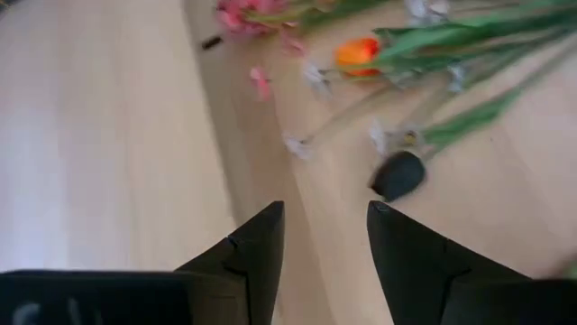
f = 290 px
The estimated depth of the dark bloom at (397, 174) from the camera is 23.5 centimetres.
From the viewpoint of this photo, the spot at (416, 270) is 7.0 centimetres away.
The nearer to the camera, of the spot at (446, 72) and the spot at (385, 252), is the spot at (385, 252).
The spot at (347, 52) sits 27.1 centimetres from the camera.
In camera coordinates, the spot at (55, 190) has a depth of 18.4 centimetres.
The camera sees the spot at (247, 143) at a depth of 31.6 centimetres.
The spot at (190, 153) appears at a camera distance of 15.9 centimetres.
